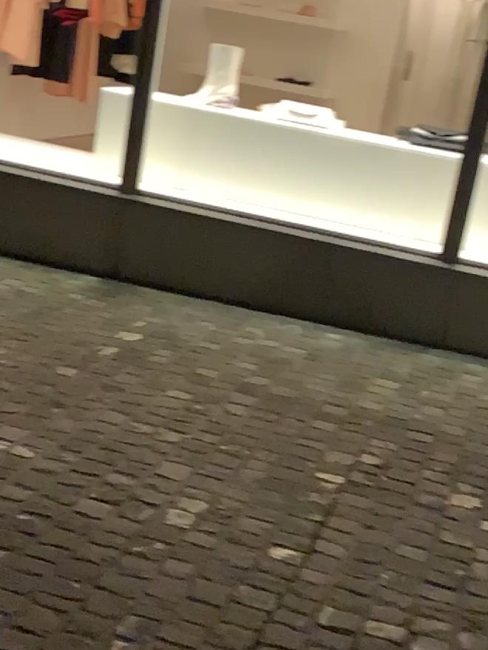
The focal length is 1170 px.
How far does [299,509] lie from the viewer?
3.33 metres

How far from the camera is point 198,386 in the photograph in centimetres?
419

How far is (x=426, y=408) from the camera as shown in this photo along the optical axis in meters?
4.33

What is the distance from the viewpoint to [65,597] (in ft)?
8.76

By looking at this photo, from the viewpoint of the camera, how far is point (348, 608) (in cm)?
283

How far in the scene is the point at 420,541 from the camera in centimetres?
325

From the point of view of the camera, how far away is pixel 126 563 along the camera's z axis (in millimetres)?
2868

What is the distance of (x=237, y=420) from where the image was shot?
392cm

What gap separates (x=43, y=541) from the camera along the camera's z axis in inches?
114
